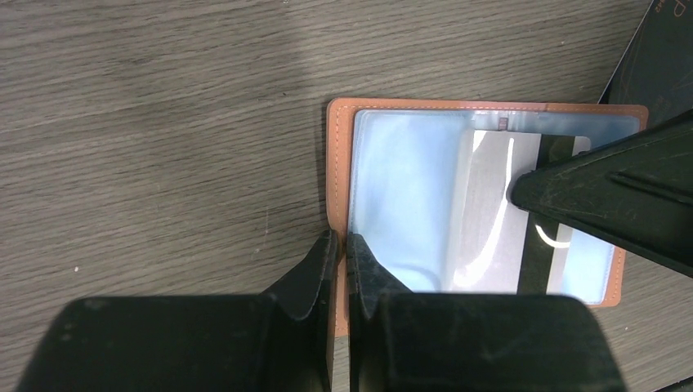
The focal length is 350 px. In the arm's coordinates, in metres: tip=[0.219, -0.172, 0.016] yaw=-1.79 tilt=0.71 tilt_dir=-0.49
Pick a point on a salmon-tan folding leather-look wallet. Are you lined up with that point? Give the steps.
Salmon-tan folding leather-look wallet: at (429, 157)
Spot straight below the gripper: (336, 236)
Offset right in the picture ≈ 0.039 m
Offset up in the picture ≈ 0.034 m
Picture right, in the arm's axes = (cos(yaw), sin(yaw)) = (cos(-1.79), sin(-1.79)) = (-0.217, -0.976)
Picture up, in the arm's axes = (-sin(yaw), cos(yaw)) = (0.976, -0.217)
Move = offset right × picture right + offset up × picture up = 0.039 × (-0.217, -0.976) + 0.034 × (0.976, -0.217) = (0.025, -0.045) m
New position = tip + move = (0.219, -0.172) + (0.025, -0.045) = (0.244, -0.217) m
Distance to move = √(0.025² + (-0.045)²) = 0.051 m
Lined up (within 0.02 m)? 0.051 ≥ 0.02, so no
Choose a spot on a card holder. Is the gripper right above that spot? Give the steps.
Card holder: at (518, 118)
Spot straight below the gripper: (336, 236)
Offset right in the picture ≈ 0.083 m
Offset up in the picture ≈ 0.051 m
Picture right, in the arm's axes = (cos(yaw), sin(yaw)) = (cos(-1.79), sin(-1.79)) = (-0.217, -0.976)
Picture up, in the arm's axes = (-sin(yaw), cos(yaw)) = (0.976, -0.217)
Move = offset right × picture right + offset up × picture up = 0.083 × (-0.217, -0.976) + 0.051 × (0.976, -0.217) = (0.032, -0.092) m
New position = tip + move = (0.219, -0.172) + (0.032, -0.092) = (0.251, -0.264) m
Distance to move = √(0.032² + (-0.092)²) = 0.097 m
Lined up (within 0.02 m)? 0.097 ≥ 0.02, so no
